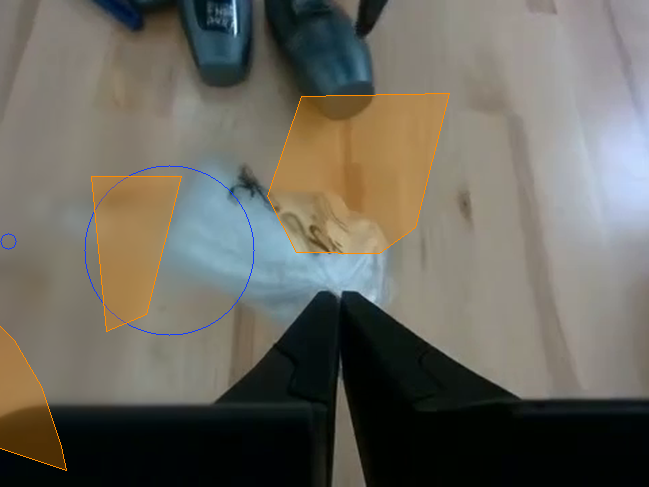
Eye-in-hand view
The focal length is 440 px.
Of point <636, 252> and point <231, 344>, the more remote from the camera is point <636, 252>.
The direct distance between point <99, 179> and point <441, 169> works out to 7.6 inches.
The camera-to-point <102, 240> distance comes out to 8.4 inches.
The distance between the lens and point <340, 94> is 9.1 inches.
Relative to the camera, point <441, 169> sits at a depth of 10.5 inches.
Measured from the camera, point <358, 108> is 9.7 inches away.
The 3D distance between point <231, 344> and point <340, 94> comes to 5.5 inches.
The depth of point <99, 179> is 8.8 inches.
